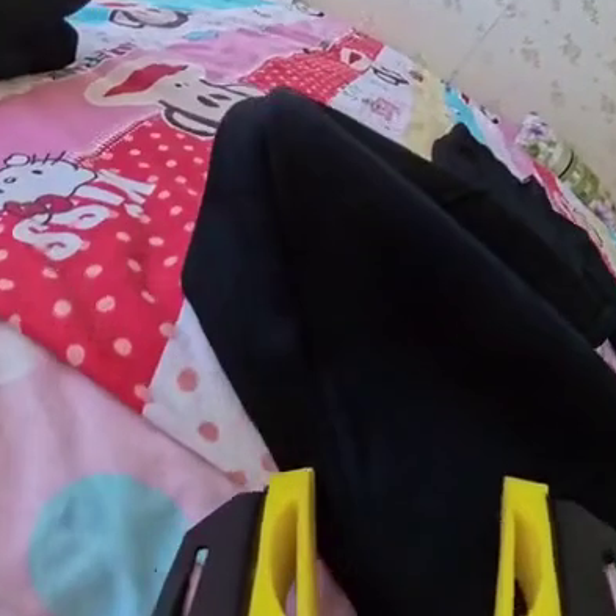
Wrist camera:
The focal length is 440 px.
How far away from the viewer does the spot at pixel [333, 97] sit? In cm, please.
about 65.9 cm

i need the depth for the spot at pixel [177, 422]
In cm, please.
about 17.0 cm

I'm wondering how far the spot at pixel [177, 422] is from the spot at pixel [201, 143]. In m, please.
about 0.274 m

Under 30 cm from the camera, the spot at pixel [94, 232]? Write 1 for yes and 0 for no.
1

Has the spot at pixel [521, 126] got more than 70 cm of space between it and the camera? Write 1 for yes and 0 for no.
1

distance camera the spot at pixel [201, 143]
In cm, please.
about 37.3 cm

